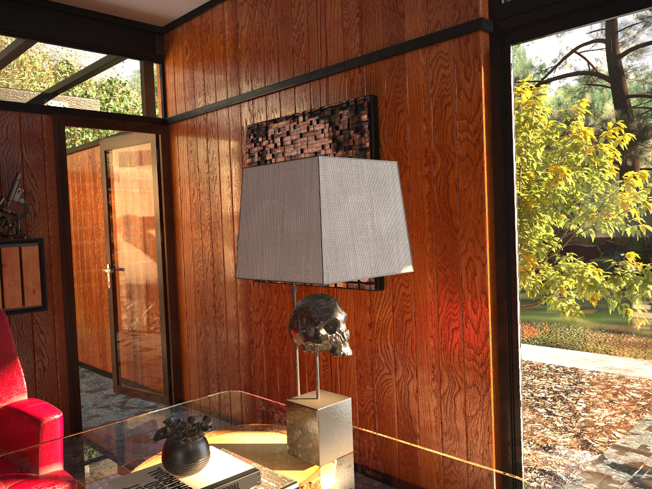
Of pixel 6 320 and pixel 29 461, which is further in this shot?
pixel 6 320

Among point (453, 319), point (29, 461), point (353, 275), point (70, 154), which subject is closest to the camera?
point (353, 275)

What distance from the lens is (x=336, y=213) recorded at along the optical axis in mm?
1231

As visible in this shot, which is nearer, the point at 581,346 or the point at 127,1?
the point at 581,346

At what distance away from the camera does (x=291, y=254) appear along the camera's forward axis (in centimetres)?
126

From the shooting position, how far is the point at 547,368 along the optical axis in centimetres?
212

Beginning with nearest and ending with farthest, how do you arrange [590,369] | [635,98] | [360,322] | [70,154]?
1. [635,98]
2. [590,369]
3. [360,322]
4. [70,154]

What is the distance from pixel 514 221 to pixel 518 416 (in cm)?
76

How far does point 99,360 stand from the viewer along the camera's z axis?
4.89 metres

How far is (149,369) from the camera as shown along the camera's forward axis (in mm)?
4037

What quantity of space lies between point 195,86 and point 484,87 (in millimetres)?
2040

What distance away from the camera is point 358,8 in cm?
258

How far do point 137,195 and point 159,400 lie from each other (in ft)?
4.78

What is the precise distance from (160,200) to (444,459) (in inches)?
118

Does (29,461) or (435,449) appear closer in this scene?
(29,461)

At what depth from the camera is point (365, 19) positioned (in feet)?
8.37

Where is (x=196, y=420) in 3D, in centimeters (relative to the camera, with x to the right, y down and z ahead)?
(-29, 39, 125)

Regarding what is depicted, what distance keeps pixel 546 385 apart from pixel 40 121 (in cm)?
300

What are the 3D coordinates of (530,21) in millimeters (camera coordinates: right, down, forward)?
(751, -816, 2072)

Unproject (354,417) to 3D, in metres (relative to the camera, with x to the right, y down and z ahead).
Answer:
(0.14, 0.84, 2.73)

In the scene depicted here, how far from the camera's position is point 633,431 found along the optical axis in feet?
6.28

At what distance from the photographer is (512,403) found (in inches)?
87.2

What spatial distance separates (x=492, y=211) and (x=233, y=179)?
166 centimetres
